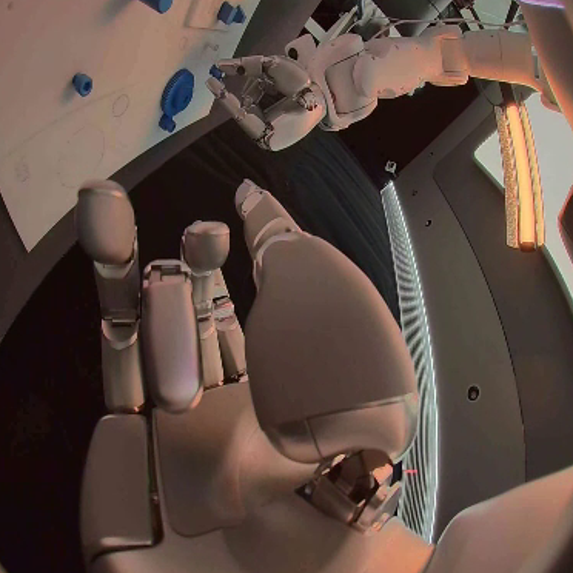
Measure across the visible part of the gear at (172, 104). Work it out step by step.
Physical size: about 7.7 cm
Edges: (161, 127), (188, 71)
Size in pixels = sqrt((188 - 161)^2 + (127 - 71)^2) = 62 px
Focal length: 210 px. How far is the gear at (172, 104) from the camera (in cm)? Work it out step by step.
Distance from the camera = focal length * physical size / size in pixels = 210 * 7.7 / 62 = 26.1 cm
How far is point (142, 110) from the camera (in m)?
0.217
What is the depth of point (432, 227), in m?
1.874
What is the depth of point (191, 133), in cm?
43.0
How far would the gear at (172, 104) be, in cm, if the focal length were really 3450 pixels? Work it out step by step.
Distance from the camera = focal length * physical size / size in pixels = 3450 * 7.7 / 62 = 428.5 cm
